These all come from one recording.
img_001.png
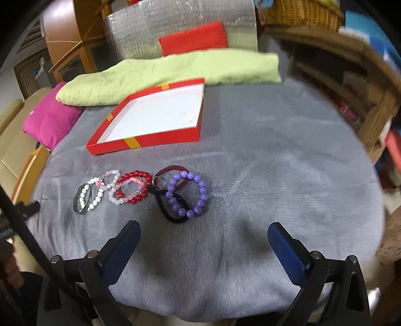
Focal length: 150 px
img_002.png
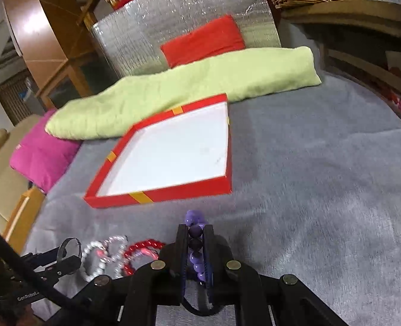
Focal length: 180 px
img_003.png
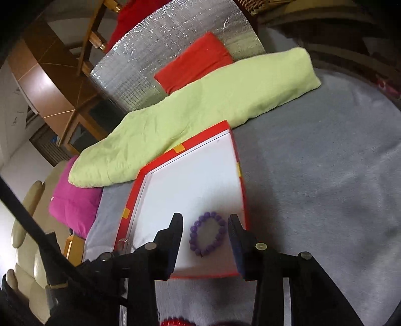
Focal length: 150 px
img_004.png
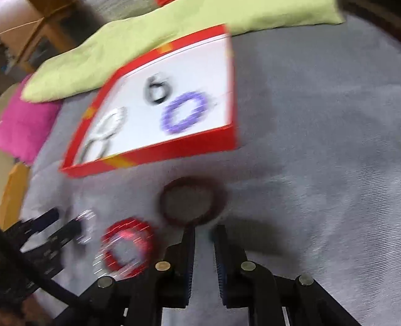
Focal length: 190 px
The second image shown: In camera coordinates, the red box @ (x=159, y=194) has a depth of 235 mm.
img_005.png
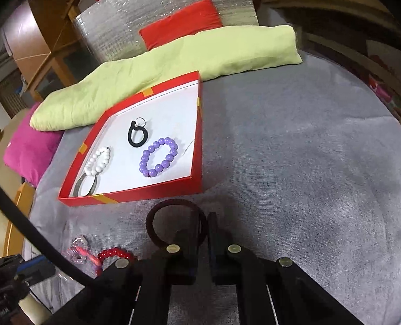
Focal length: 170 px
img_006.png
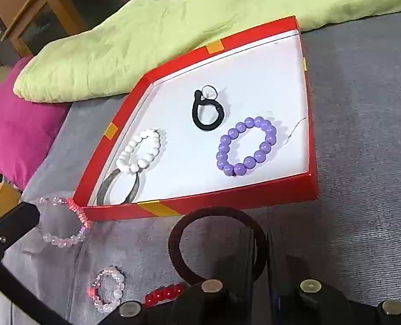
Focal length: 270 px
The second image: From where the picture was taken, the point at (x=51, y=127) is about 508 mm away.
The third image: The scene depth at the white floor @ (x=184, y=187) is 279 mm.
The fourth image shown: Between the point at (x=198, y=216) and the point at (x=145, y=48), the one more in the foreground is the point at (x=198, y=216).
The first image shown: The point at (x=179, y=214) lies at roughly 178 mm from the camera.
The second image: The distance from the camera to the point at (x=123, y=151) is 419 mm.
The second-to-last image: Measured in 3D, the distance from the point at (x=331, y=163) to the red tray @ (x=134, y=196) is 223 mm.
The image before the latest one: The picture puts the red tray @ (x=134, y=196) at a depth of 173 mm.
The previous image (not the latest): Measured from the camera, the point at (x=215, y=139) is 210 mm away.
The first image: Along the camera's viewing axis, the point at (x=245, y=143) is 245 mm out.
